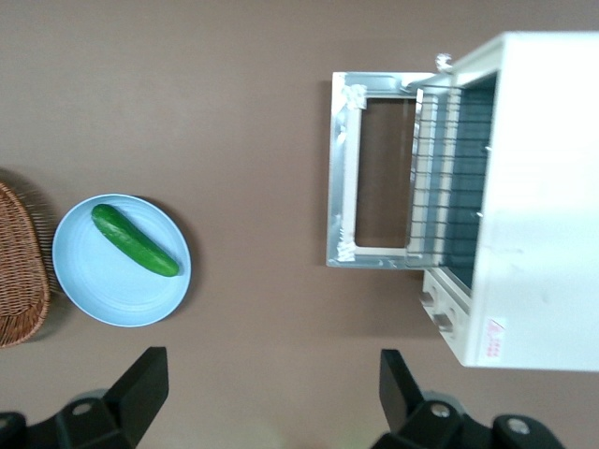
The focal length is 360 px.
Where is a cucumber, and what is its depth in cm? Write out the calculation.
Location: (133, 240)
Edge pixels: (93, 208), (170, 276)
Size in the image = √((170 - 93)² + (276 - 208)²) = 103 px
Real size ≈ 15.7 cm
Depth = focal length × real size / size in the image = 360 × 15.7 / 103 = 54.9 cm
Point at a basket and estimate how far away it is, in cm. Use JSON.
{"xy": [18, 272], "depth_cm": 59.2}
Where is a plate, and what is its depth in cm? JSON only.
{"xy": [111, 289], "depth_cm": 60.8}
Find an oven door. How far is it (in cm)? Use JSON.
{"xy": [342, 172], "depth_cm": 53.7}
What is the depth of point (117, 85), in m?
0.549
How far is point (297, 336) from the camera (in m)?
0.630
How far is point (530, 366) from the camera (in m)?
0.406
